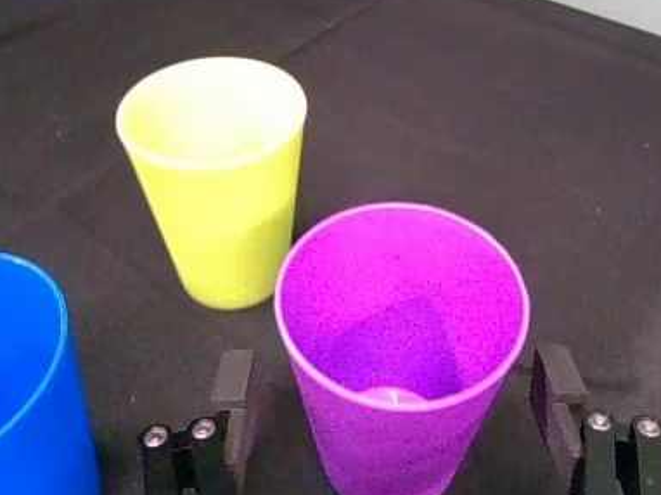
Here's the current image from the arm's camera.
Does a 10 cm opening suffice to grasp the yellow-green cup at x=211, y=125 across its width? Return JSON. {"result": true}
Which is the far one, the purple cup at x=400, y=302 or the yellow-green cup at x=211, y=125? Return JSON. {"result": "yellow-green cup"}
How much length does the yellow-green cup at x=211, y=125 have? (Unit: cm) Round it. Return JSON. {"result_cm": 9}
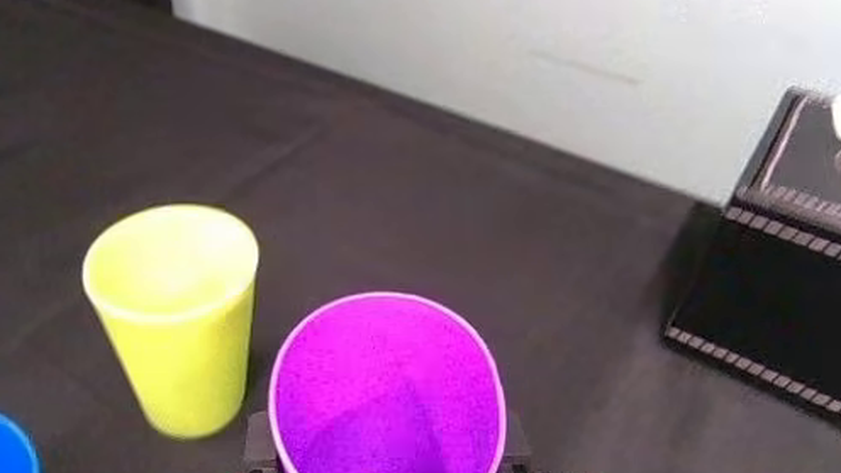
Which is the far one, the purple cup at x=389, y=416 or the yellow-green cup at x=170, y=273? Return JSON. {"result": "yellow-green cup"}
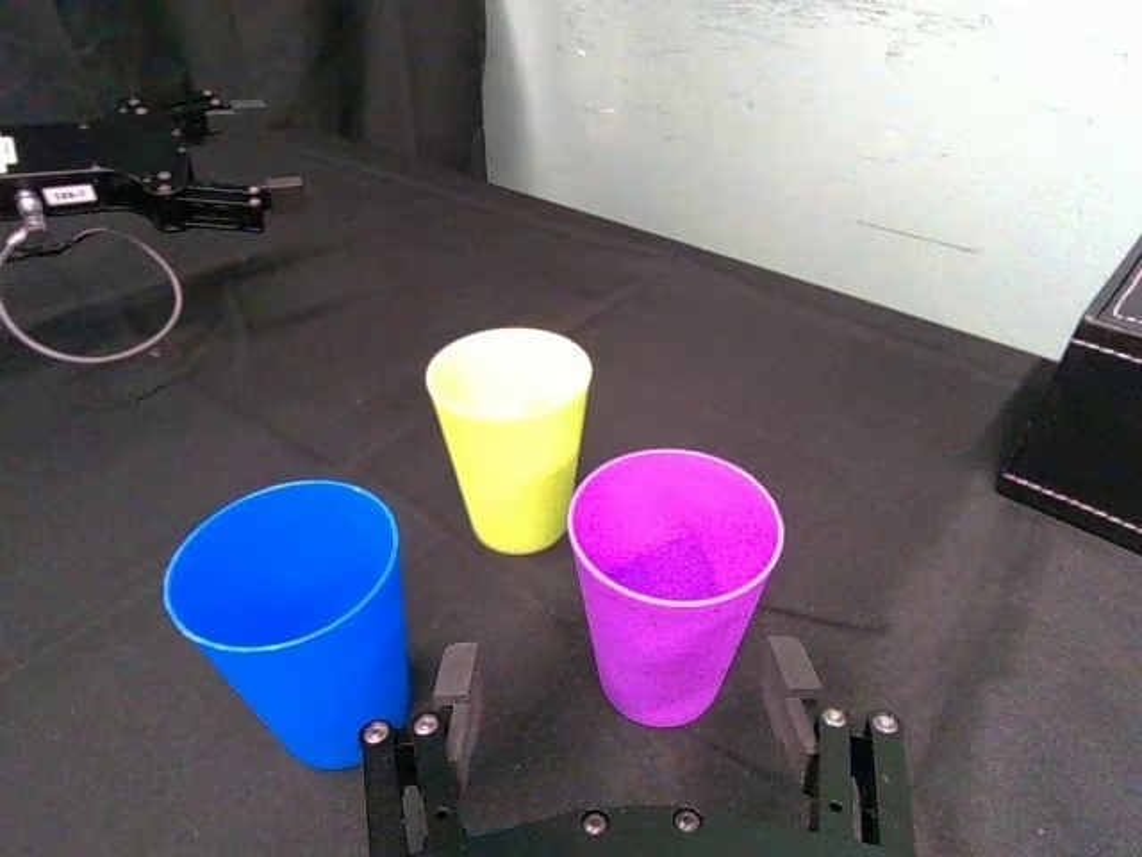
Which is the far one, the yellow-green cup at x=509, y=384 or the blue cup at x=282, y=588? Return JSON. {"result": "yellow-green cup"}
